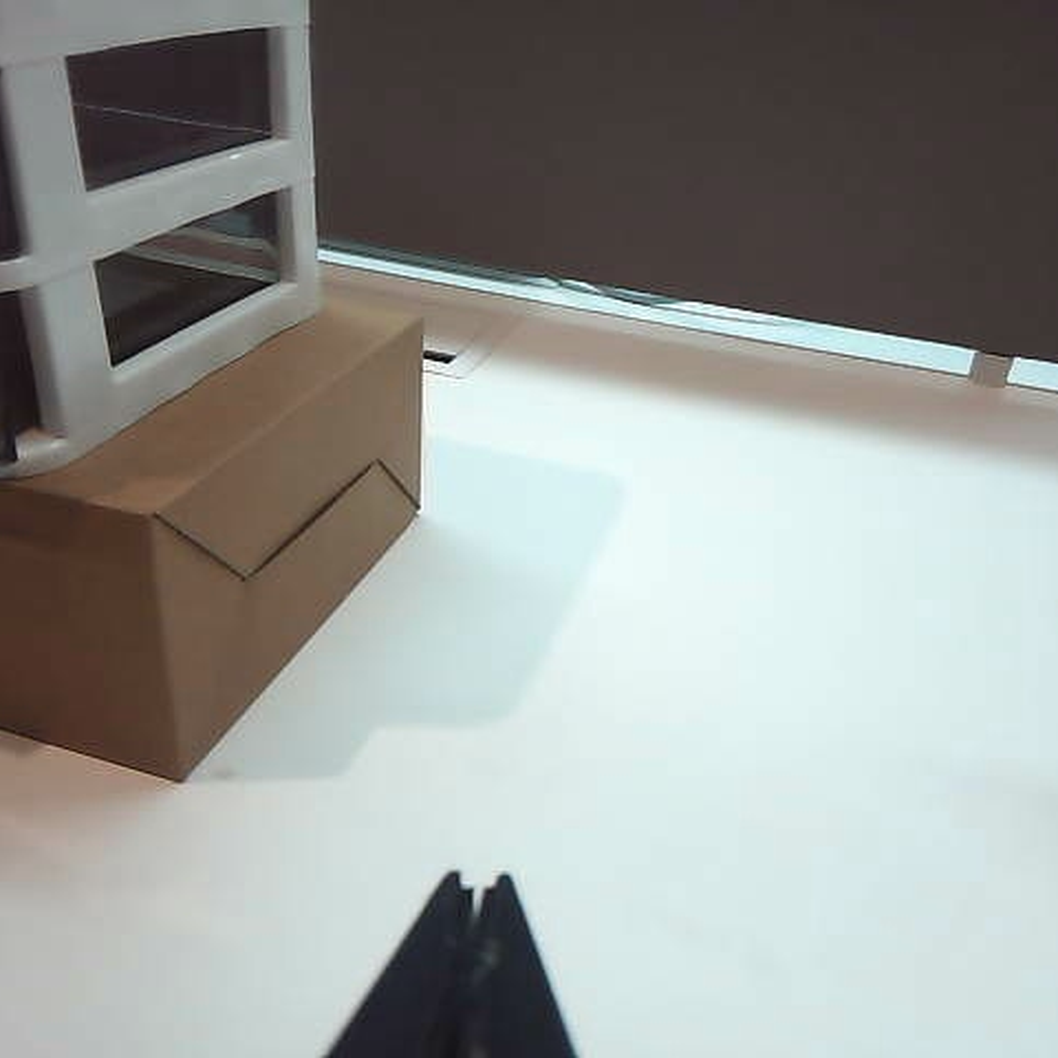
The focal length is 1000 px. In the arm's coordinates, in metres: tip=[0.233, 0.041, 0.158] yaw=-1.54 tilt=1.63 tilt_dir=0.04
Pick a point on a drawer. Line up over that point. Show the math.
Drawer: pixel (67, 331)
Spot straight below the gripper: below the picture
Error right in the picture ≈ -0.123 m
Error up in the picture ≈ 0.178 m
Picture right, in the arm's axes = (cos(yaw), sin(yaw)) = (cos(-1.54), sin(-1.54)) = (0.031, -1.000)
Picture up, in the arm's axes = (-sin(yaw), cos(yaw)) = (1.000, 0.031)
Move = error right × picture right + error up × picture up = -0.123 × (0.031, -1.000) + 0.178 × (1.000, 0.031) = (0.174, 0.129) m
New position = tip + move = (0.233, 0.041) + (0.174, 0.129) = (0.407, 0.170) m
Distance to move = √(0.174² + 0.129²) = 0.217 m
Lined up to begin with (within 0.02 m)? 0.217 ≥ 0.02, so no
